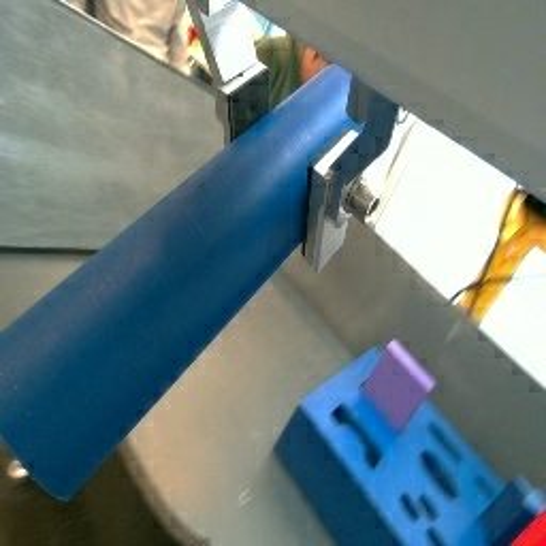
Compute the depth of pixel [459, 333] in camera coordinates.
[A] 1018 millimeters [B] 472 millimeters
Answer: B
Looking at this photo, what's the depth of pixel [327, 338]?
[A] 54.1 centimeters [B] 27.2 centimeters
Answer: A
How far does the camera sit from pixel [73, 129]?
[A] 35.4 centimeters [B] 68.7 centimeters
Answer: A
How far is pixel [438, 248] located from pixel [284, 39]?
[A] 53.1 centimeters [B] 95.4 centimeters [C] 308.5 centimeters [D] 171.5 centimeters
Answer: B
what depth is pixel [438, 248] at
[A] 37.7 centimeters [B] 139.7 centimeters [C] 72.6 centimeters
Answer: B
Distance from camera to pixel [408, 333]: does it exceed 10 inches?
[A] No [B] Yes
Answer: B
